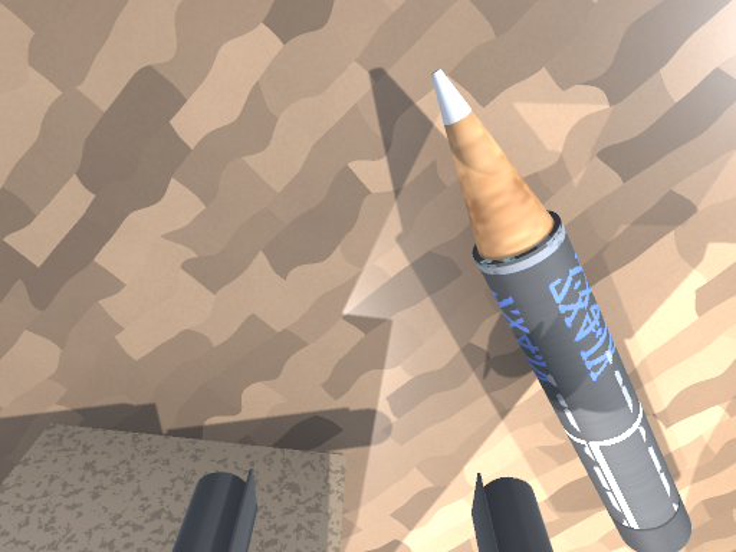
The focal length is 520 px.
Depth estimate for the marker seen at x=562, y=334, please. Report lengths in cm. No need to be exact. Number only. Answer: 10
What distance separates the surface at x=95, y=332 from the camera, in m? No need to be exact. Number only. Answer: 0.13
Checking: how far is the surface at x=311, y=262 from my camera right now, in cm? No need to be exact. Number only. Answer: 12
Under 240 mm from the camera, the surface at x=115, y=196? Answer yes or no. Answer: Yes.
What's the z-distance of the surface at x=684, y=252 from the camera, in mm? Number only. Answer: 115
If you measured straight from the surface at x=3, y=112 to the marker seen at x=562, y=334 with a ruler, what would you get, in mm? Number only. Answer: 121
